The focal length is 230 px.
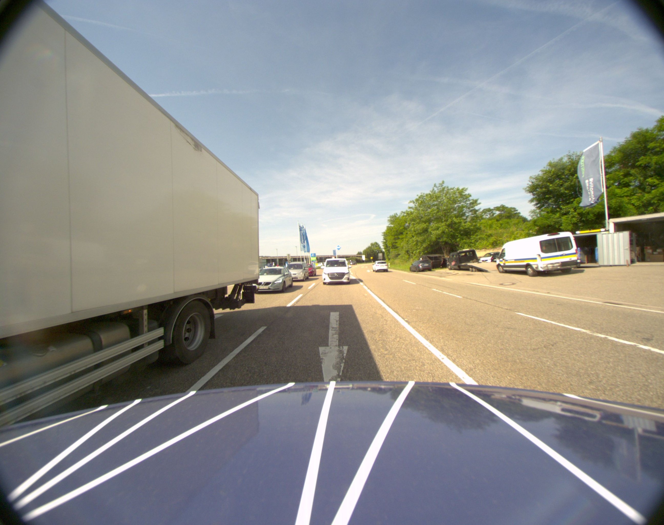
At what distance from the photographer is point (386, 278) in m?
21.5

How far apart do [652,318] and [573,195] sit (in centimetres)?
2340

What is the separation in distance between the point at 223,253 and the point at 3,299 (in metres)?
3.23

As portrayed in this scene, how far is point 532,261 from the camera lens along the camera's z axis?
569 inches

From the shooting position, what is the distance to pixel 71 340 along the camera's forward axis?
199 centimetres

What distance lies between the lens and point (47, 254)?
1835 millimetres

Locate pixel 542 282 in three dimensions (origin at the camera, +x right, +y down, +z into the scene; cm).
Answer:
(1183, 97, 1316)

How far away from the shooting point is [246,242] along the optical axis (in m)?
6.03

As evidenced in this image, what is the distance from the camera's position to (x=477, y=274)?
68.7 feet

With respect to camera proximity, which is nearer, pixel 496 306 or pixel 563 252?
pixel 496 306

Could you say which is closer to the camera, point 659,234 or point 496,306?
point 496,306

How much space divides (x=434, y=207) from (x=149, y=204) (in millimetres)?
35662

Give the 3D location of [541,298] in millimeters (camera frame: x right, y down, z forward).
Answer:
(8744, 1395, 9786)

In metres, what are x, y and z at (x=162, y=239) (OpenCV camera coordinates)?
(-2.24, -0.33, 3.06)

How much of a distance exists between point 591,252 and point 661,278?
734cm

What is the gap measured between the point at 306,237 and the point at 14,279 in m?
49.9

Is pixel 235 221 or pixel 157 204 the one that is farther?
pixel 235 221

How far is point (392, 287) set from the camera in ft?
47.8

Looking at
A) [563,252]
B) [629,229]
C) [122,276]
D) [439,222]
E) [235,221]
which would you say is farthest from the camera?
[439,222]

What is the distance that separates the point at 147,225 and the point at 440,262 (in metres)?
32.9

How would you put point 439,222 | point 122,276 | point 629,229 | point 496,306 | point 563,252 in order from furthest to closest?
point 439,222
point 629,229
point 563,252
point 496,306
point 122,276

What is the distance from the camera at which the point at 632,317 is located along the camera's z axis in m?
6.57

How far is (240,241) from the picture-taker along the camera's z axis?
5626 mm
